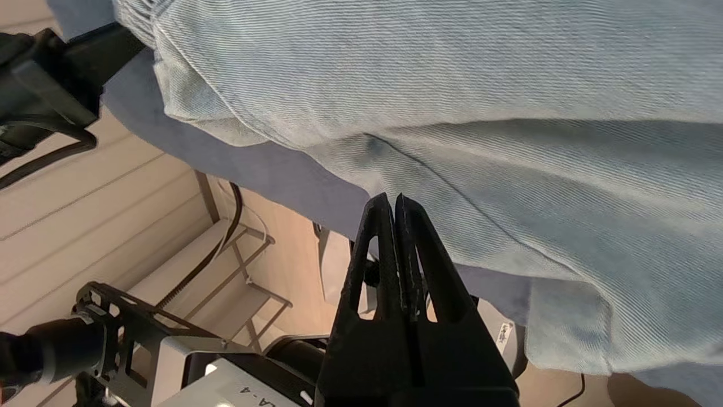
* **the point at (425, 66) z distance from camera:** 4.9 inches
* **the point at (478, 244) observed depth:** 6.9 inches
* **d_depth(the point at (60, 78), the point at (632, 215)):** 3.9 inches
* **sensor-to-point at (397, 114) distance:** 5.7 inches
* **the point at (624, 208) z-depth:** 5.7 inches
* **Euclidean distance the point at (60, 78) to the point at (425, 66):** 10.2 inches
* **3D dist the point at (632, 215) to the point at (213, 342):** 20.7 inches
